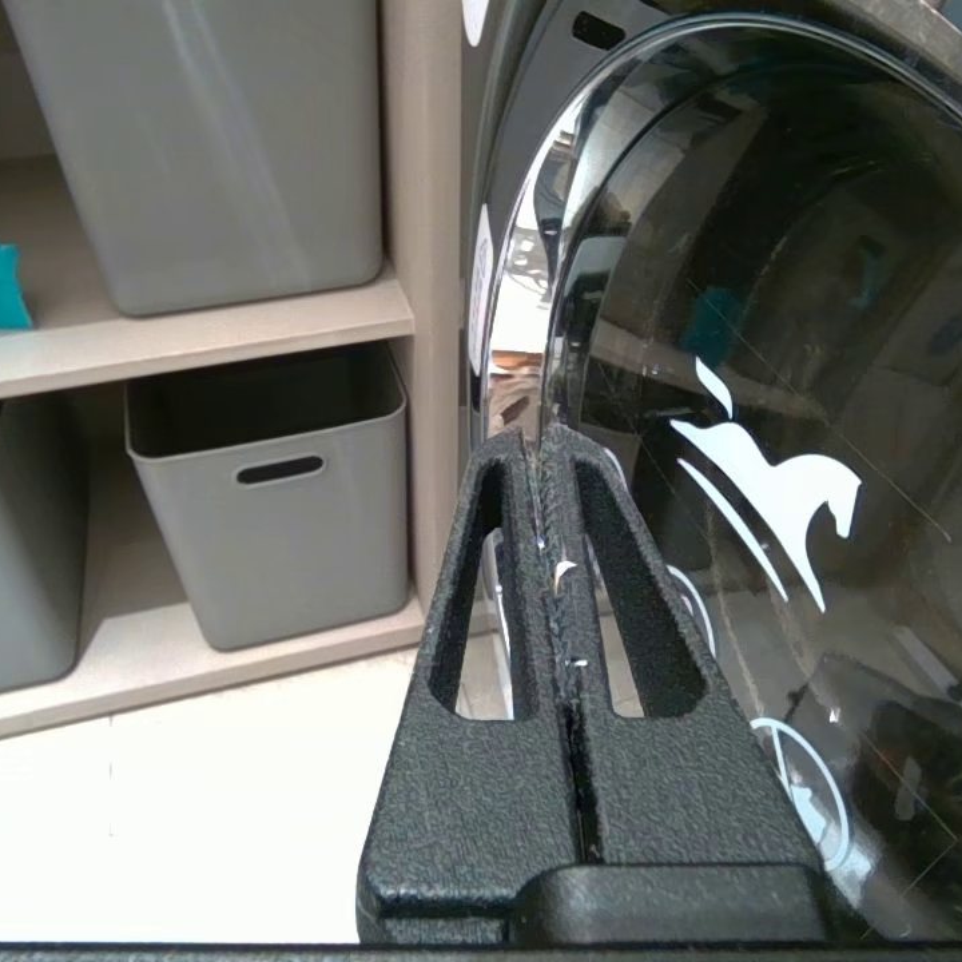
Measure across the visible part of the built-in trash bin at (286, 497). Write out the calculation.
Real span: about 23.4 cm
Edge pixels: (156, 518), (403, 480)
Apparent span = sqrt((403 - 156)^2 + (518 - 480)^2) = 250 px
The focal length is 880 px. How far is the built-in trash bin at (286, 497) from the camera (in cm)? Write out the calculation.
Distance = focal length * real span / apparent span = 880 * 23.4 / 250 = 82.4 cm
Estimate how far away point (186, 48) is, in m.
0.59
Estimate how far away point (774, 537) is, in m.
0.29
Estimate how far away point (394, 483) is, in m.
0.87
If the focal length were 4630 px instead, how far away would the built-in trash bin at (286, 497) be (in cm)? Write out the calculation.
Distance = focal length * real span / apparent span = 4630 * 23.4 / 250 = 433.4 cm
